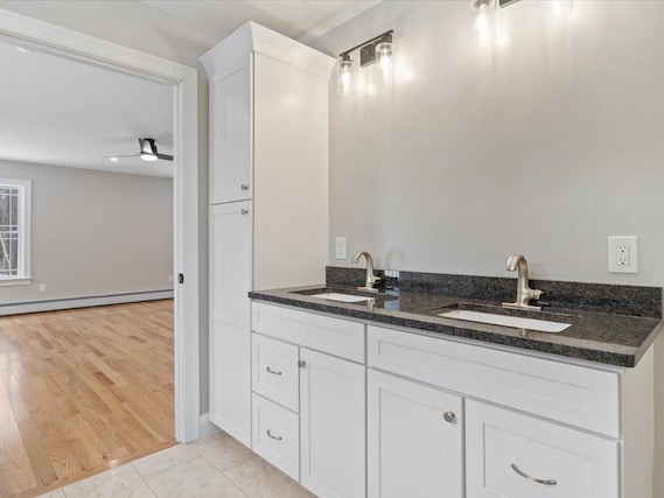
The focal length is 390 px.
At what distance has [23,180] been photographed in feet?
19.6

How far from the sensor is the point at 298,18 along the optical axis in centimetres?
217

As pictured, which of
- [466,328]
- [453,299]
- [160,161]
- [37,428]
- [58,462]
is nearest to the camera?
[466,328]

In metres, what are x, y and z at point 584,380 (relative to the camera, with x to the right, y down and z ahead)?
(0.58, 0.30, 0.92)

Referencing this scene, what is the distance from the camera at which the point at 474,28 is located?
1.65 metres

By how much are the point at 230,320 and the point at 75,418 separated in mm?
1381

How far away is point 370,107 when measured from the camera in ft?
6.82

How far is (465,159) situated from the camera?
5.64 ft

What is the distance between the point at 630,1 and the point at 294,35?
1.65m

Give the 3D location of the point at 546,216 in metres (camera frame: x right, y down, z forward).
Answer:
(0.80, -0.12, 1.48)

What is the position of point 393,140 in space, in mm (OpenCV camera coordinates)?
(309, -543, 1979)

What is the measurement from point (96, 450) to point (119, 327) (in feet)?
11.2

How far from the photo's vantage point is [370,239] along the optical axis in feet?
6.85

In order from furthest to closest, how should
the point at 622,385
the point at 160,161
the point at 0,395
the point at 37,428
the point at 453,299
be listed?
the point at 160,161, the point at 0,395, the point at 37,428, the point at 453,299, the point at 622,385

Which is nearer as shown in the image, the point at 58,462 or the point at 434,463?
the point at 434,463

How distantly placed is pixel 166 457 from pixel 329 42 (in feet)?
8.02

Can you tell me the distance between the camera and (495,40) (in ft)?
5.34

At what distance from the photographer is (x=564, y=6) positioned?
1.38 metres

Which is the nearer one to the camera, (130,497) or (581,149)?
(581,149)

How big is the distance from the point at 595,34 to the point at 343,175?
123 centimetres

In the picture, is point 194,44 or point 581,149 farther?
point 194,44

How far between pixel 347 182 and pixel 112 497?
1.86m

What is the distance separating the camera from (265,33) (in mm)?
1915
